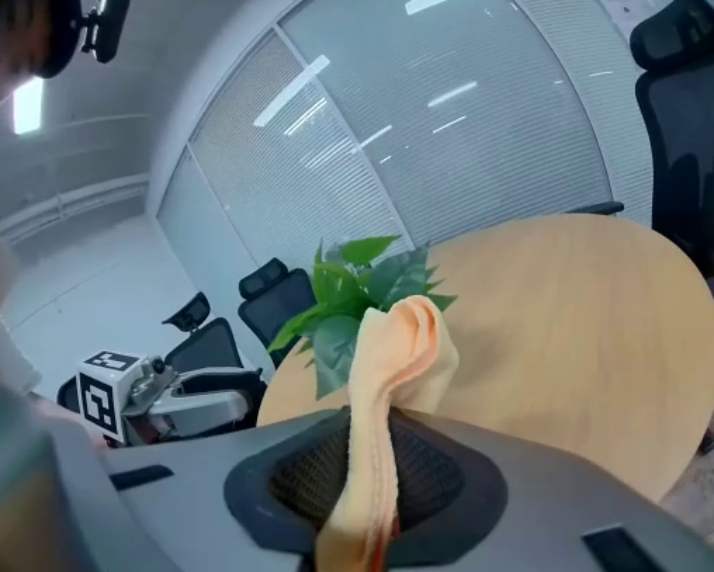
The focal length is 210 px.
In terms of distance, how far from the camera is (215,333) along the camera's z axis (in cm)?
109.7

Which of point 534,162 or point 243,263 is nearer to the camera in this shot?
point 534,162

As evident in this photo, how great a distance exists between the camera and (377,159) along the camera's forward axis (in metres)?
0.98

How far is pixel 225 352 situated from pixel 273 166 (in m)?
1.13

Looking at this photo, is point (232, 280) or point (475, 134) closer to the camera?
point (475, 134)

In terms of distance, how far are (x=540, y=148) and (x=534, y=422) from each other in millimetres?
1136

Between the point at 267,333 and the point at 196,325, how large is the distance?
18.82 inches

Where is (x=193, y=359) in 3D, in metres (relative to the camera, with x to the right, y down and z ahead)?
(-0.986, 0.419, 1.058)

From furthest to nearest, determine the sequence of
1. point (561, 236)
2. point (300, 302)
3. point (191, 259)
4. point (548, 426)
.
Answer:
1. point (191, 259)
2. point (300, 302)
3. point (561, 236)
4. point (548, 426)

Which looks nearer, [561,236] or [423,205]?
[561,236]

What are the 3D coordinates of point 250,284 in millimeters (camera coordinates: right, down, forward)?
(-720, -16, 1369)

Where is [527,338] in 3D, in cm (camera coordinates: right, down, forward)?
(21.7, 6.3, 21.9)

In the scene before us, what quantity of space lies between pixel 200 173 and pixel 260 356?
1.80 metres

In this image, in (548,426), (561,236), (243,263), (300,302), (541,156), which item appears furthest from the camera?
(243,263)

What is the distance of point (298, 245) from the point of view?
1.35 m

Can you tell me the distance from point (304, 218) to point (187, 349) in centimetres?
107.2

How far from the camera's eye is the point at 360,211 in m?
1.13

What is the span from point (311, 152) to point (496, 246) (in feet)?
3.46

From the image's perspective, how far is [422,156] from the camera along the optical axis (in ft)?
2.97

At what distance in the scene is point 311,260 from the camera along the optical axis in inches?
53.94

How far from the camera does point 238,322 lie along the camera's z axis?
2.00 meters

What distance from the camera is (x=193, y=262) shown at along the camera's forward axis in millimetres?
1898

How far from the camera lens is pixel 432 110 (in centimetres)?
79.6
